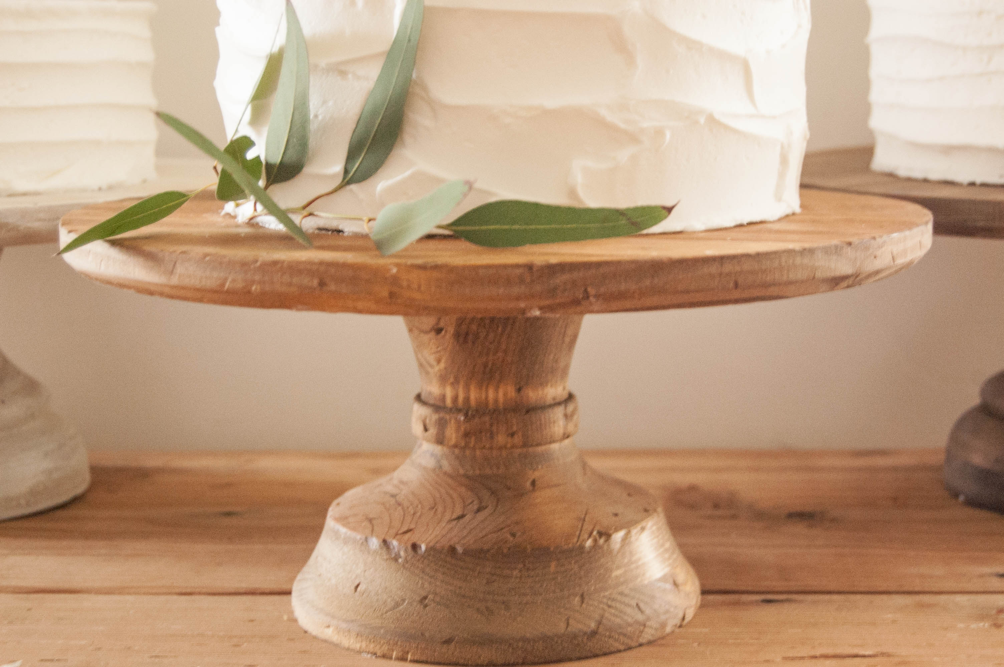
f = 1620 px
(1) Determine the physical width of the cake stand base @ (495, 521).
[A] 14 cm
[B] 7 cm
Solution: A
(2) Report the longest visible dimension of the cake stand top plate @ (507, 275).
[A] 92 cm
[B] 28 cm
[C] 15 cm
[D] 50 cm
Solution: B
(3) the cake stand top plate @ (507, 275) vs the cake stand base @ (495, 521), which is further away
[A] the cake stand top plate
[B] the cake stand base
Solution: B
(4) Roughly how long would you say the green leaf @ (551, 223) is?
[A] 44 cm
[B] 13 cm
[C] 24 cm
[D] 7 cm
Solution: D
(5) Distance, the cake stand base @ (495, 521) to the cake stand top plate @ (507, 275)?
[A] 8 cm
[B] 30 cm
[C] 16 cm
Solution: C
